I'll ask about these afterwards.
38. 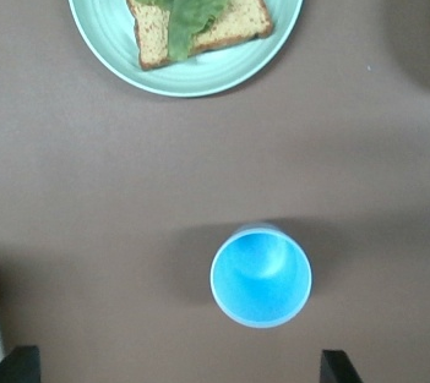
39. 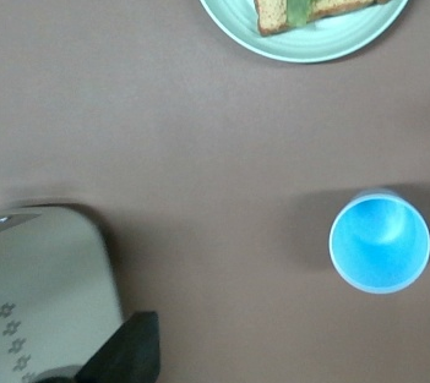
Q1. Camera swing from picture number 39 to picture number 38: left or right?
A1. right

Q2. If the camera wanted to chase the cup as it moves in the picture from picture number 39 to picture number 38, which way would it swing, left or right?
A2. left

